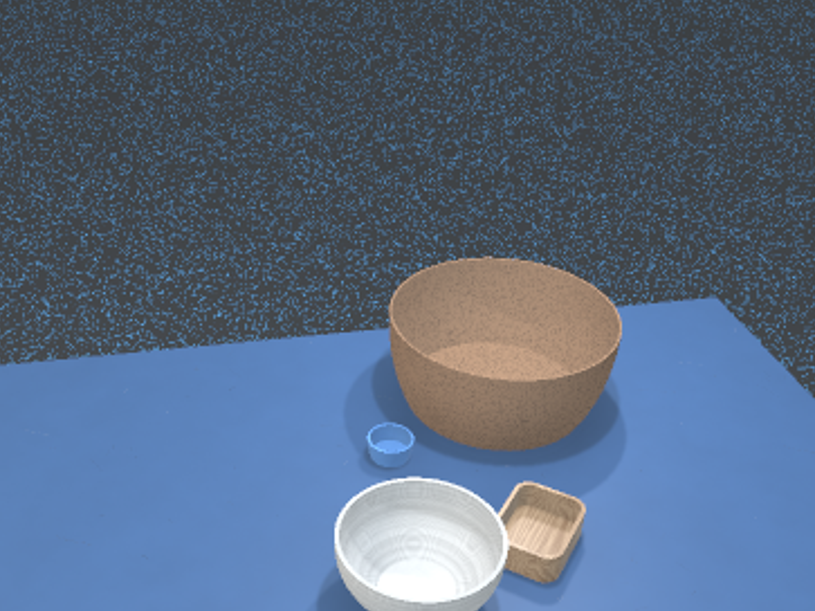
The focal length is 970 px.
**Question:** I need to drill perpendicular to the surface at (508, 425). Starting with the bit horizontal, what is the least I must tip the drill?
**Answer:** 13 degrees.

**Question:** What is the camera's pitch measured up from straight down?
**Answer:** 59 degrees.

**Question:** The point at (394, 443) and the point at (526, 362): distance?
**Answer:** 21.5 cm.

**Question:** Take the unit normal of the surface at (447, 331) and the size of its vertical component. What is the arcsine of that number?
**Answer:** 20 degrees.

